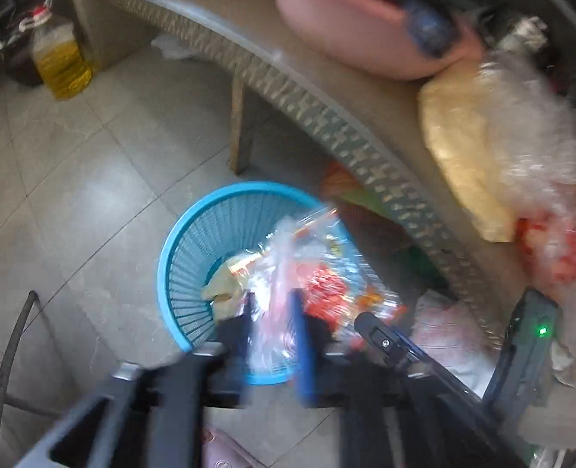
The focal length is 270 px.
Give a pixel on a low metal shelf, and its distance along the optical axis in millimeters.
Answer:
(312, 96), 212 millimeters

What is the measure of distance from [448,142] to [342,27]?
0.138 metres

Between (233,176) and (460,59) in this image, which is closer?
(460,59)

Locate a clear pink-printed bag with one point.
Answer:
[275, 290]

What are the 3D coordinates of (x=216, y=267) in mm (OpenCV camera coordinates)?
(-123, 57, 443)

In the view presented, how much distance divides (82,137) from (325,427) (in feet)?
3.031

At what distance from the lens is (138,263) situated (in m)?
0.471

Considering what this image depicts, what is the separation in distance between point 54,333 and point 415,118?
73.6 cm

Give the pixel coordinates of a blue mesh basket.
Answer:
[187, 247]

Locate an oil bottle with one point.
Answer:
[58,57]

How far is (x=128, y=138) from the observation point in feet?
1.767

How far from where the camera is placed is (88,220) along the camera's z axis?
1.531 feet

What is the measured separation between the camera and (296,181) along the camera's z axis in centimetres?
58.7

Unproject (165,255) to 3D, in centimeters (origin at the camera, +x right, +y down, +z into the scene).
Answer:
(-14.3, 2.5, 28.8)

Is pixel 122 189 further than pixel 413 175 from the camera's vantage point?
Yes

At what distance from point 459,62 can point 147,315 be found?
0.618m

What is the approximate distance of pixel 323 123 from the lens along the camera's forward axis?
0.227 metres

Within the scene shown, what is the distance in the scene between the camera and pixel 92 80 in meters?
0.565

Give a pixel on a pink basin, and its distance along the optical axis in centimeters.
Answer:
(359, 32), 16.8 centimeters

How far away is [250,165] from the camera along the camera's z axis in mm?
575

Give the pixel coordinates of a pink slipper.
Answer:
(243,467)

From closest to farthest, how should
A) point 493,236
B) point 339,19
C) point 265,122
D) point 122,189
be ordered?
1. point 339,19
2. point 493,236
3. point 122,189
4. point 265,122

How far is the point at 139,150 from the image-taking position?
1.758ft
